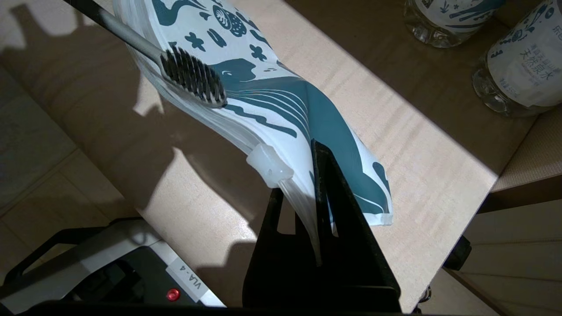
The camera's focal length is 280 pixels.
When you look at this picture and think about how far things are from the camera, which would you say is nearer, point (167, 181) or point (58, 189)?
point (167, 181)

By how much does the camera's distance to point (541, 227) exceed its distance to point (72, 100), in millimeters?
317 millimeters

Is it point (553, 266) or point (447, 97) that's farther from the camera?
point (553, 266)

